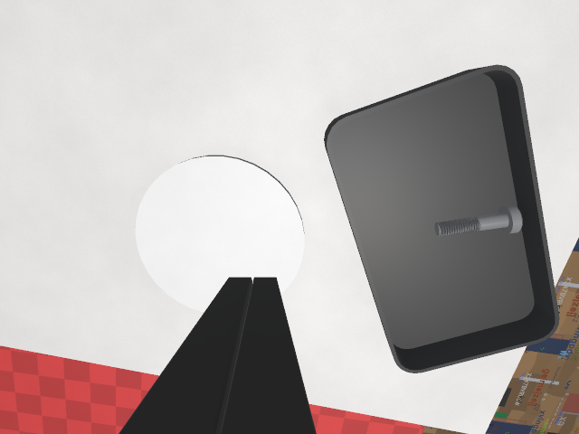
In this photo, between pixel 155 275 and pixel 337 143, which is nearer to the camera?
pixel 337 143

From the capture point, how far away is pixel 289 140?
20.1cm

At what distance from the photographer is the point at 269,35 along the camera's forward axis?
0.186 meters

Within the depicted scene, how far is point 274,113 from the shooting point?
0.647 ft

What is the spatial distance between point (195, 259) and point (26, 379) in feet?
0.519

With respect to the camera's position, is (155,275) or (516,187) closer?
(516,187)

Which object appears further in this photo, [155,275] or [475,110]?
[155,275]

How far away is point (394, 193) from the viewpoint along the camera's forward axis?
205mm

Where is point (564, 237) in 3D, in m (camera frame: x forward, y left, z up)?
(0.213, -0.158, -0.012)

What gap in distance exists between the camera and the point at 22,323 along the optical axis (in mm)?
243

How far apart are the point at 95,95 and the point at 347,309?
7.46 inches

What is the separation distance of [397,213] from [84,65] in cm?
18.5

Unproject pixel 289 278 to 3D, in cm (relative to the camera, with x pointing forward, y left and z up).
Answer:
(22.2, 0.0, -3.7)

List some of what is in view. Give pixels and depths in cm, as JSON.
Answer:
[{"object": "bolt", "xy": [500, 219], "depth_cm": 19.6}, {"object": "coaster", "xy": [217, 228], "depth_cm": 21.4}, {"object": "tray", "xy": [445, 180], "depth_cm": 20.2}]

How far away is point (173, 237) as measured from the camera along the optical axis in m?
0.216

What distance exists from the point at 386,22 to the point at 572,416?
1.732m

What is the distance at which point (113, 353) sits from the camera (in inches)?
9.74

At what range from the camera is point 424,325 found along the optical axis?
230mm
